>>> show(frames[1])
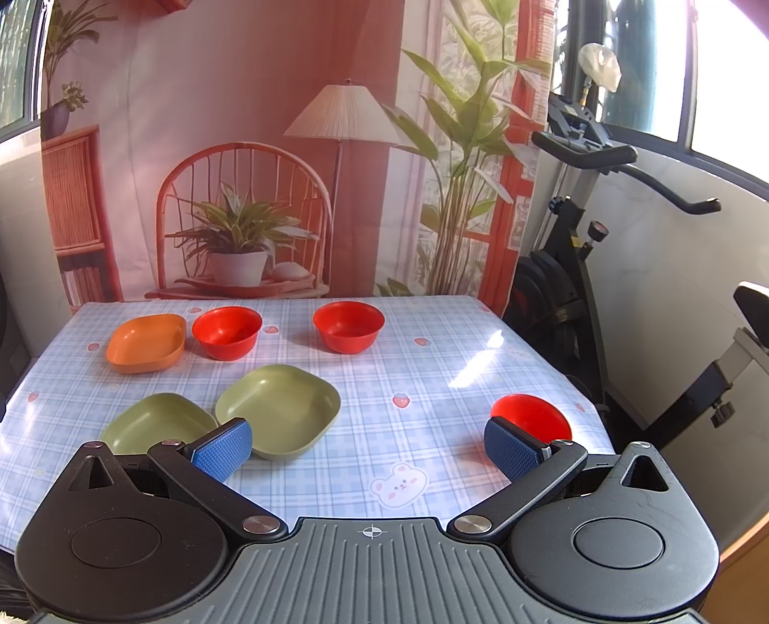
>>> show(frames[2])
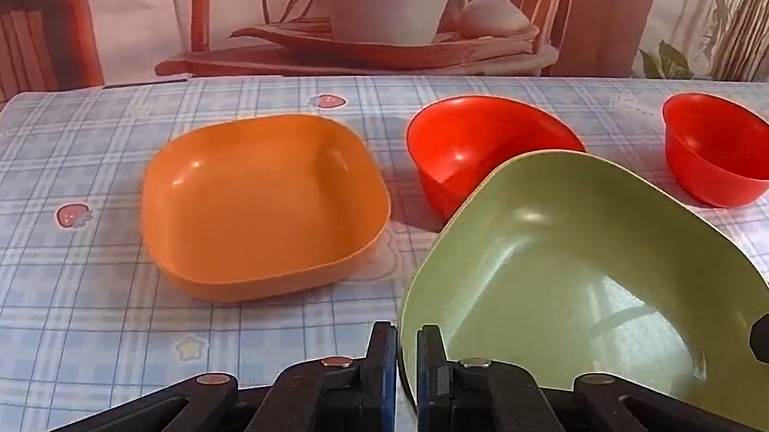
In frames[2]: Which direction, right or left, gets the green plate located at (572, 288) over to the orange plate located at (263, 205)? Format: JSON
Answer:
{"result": "left"}
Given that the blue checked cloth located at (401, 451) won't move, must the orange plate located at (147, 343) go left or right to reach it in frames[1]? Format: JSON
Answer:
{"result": "right"}
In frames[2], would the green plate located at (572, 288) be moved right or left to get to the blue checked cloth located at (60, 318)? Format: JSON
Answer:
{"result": "left"}
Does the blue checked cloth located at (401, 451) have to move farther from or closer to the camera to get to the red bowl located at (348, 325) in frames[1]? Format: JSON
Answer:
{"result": "farther"}
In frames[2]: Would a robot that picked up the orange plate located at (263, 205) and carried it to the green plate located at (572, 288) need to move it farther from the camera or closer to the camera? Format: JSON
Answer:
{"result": "closer"}
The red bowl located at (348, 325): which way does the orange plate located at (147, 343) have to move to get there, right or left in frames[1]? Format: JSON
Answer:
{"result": "right"}
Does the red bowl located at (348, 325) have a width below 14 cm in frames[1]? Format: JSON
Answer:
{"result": true}
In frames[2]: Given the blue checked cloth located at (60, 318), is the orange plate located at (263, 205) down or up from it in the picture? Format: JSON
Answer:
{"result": "up"}
